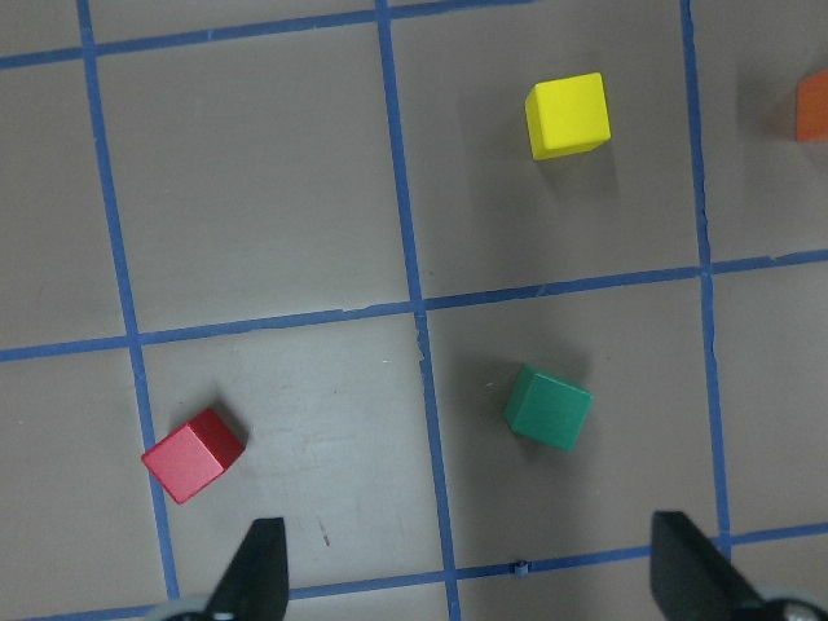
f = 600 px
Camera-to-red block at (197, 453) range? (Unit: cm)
45.8

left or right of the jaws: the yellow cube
right

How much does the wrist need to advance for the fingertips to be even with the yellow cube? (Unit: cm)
30.1

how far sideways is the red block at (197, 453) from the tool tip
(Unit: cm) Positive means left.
+18.3

